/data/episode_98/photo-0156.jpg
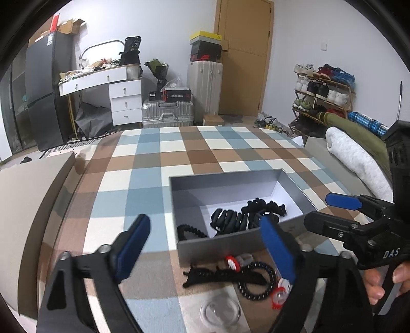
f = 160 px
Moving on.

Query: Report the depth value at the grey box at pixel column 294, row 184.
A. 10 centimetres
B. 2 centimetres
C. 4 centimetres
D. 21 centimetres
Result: D
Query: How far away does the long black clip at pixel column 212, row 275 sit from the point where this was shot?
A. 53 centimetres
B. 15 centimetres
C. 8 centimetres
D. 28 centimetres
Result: B
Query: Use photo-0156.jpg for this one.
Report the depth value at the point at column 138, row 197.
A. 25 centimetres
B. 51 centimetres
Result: A
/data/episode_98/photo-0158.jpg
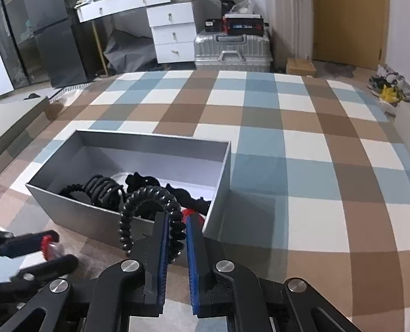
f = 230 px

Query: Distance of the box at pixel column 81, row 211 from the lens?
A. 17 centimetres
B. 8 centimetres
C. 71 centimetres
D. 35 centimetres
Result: A
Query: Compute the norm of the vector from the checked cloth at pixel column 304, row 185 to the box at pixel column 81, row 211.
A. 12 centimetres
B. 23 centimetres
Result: B
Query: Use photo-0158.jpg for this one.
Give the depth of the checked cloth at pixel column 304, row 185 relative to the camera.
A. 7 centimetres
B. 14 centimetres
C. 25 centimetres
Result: C
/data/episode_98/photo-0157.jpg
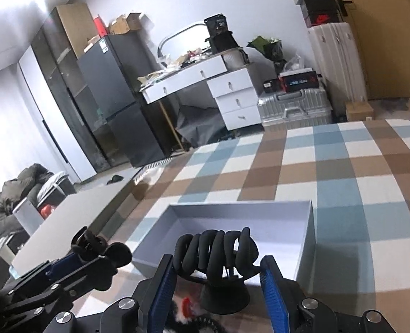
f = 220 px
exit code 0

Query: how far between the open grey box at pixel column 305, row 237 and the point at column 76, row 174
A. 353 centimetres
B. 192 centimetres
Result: A
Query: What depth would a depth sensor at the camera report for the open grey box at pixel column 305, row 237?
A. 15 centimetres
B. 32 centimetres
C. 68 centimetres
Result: A
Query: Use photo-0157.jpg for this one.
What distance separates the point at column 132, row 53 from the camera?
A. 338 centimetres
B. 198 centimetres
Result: B
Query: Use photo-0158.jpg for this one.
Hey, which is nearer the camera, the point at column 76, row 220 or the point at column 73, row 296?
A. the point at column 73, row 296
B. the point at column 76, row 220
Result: A
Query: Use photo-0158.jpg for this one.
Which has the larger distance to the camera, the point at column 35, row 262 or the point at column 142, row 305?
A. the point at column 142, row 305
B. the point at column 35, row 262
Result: B
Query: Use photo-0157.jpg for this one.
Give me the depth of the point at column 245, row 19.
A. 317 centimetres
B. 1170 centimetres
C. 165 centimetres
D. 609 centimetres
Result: C
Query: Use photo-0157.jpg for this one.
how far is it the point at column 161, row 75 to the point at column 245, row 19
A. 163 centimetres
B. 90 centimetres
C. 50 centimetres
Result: B
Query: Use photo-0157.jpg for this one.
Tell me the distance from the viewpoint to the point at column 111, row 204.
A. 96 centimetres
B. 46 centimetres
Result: B
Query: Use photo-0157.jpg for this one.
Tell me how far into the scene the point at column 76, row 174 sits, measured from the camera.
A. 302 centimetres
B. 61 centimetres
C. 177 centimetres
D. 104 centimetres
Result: A
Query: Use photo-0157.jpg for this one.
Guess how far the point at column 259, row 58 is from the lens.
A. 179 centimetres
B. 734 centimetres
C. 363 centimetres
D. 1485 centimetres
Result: A
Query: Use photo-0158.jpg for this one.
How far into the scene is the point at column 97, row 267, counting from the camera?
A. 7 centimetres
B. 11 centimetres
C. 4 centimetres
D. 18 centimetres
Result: D
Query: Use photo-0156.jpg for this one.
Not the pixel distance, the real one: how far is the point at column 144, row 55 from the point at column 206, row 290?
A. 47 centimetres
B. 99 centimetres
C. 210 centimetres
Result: C
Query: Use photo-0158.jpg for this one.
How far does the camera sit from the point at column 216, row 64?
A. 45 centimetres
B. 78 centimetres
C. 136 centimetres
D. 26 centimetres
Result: C
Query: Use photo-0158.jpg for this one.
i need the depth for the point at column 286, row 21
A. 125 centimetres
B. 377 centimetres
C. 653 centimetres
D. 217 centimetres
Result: A
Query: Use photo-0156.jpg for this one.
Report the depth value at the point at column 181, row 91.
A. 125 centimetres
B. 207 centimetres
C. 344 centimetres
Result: A
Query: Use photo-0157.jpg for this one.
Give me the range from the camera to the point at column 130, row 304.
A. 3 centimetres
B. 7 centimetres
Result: B
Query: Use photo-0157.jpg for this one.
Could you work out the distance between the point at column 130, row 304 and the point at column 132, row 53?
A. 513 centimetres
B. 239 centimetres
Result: B
